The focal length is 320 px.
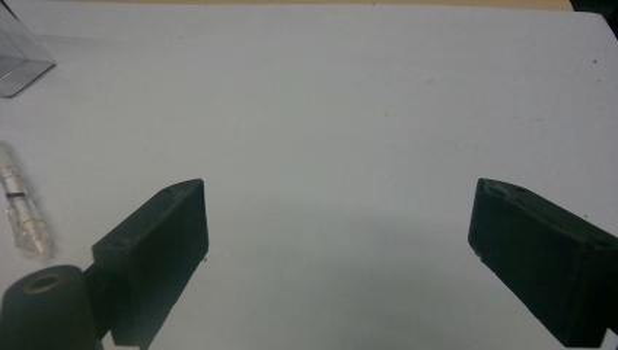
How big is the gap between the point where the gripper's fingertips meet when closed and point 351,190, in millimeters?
84

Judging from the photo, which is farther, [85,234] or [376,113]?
[376,113]

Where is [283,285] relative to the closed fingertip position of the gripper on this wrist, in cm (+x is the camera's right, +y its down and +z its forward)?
(-2.2, 5.1, 5.1)

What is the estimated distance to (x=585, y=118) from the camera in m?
0.21

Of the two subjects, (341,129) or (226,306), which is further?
(341,129)

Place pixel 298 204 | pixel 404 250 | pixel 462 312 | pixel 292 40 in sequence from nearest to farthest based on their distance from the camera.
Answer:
1. pixel 462 312
2. pixel 404 250
3. pixel 298 204
4. pixel 292 40

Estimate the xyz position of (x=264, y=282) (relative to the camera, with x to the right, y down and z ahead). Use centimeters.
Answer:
(-2.3, 5.6, 16.5)

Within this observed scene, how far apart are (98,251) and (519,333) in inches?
6.51

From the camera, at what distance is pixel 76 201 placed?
0.21 metres

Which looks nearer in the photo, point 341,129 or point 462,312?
point 462,312

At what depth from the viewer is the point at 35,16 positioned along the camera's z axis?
0.43 meters

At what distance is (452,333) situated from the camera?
14.2cm

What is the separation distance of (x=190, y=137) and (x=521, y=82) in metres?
0.26

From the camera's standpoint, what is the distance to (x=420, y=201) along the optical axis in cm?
18.5

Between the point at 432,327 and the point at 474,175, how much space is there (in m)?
0.10

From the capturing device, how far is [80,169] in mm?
231

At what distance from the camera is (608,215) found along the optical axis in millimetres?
169

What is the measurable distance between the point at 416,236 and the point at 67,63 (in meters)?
0.39

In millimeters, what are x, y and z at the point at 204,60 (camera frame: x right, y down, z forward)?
(-100, -110, 304)

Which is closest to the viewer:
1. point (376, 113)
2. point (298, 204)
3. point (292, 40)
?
point (298, 204)

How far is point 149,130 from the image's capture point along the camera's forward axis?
0.816 ft

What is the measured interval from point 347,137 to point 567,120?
14.9cm

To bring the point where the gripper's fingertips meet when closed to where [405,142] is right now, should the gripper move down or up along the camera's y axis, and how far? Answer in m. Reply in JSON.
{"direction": "up", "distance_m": 0.028}

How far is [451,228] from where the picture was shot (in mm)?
173

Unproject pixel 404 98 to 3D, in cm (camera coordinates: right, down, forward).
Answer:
(7.3, -5.8, 24.1)

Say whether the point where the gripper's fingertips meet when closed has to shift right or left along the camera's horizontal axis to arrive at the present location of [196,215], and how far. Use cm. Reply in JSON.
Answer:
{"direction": "left", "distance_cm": 4.0}

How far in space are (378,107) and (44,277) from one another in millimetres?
218
